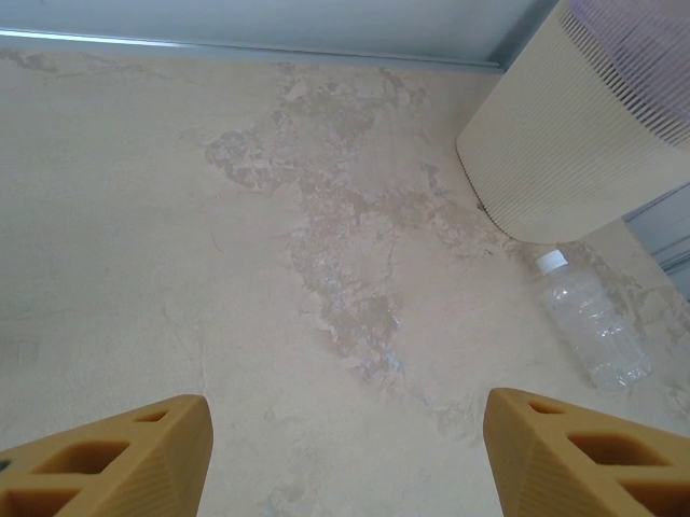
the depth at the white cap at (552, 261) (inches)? 19.3 in
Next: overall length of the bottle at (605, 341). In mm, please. 168 mm
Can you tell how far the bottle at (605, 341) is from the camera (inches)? 19.4 in
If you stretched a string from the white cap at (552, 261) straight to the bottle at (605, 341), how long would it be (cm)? 11.6 cm
